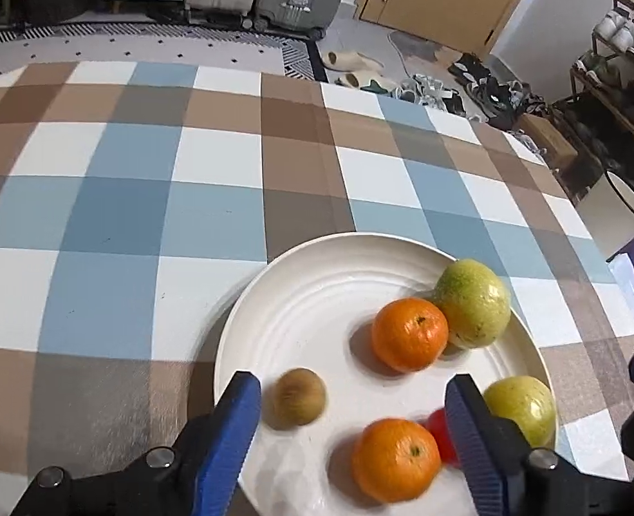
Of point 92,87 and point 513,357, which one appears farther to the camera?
point 92,87

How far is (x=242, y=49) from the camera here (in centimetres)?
132.3

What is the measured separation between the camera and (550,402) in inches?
6.89

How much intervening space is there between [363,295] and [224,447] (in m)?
0.16

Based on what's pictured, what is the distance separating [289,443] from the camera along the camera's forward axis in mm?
173

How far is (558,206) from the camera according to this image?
409 mm

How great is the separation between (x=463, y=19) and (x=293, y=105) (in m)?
2.24

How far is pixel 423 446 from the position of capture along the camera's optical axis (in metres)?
0.15

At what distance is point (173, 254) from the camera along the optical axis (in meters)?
0.23

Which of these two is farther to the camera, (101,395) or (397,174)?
(397,174)

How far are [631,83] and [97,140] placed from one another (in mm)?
1798

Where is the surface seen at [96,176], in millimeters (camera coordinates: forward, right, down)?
(241, -154, -57)

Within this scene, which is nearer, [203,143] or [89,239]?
[89,239]

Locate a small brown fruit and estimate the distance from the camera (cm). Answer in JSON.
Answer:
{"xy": [299, 397], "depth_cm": 16.6}

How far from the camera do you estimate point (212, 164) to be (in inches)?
10.96

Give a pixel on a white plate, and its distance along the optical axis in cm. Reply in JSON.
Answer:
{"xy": [294, 286], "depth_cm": 21.6}

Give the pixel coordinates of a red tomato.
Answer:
(441, 436)

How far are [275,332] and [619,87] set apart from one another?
1712 millimetres

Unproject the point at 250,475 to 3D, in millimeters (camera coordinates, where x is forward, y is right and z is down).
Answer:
(145, -29, 89)

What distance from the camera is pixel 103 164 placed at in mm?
250

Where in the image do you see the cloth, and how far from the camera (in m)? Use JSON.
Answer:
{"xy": [120, 209], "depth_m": 0.232}
